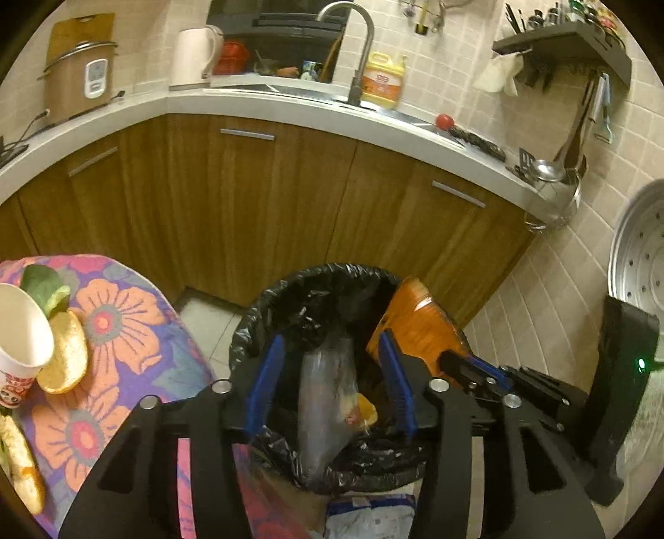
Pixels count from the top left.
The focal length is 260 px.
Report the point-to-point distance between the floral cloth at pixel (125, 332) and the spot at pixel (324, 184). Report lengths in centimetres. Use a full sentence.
The actual distance between the floral cloth at pixel (125, 332) and the spot at pixel (324, 184) is close to 50.0 centimetres.
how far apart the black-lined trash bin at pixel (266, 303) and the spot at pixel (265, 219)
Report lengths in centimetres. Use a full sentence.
The distance separating the black-lined trash bin at pixel (266, 303) and the spot at pixel (265, 219) is roughly 43.2 centimetres.
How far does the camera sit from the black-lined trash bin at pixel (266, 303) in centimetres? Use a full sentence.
Measured from the camera, the black-lined trash bin at pixel (266, 303) is 26.6 centimetres away.
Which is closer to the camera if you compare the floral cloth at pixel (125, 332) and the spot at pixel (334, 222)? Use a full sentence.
Between the floral cloth at pixel (125, 332) and the spot at pixel (334, 222), the one closer to the camera is the floral cloth at pixel (125, 332).
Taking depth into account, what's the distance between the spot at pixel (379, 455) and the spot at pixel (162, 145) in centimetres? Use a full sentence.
Measured point to point, the spot at pixel (379, 455) and the spot at pixel (162, 145) are 80.2 centimetres apart.
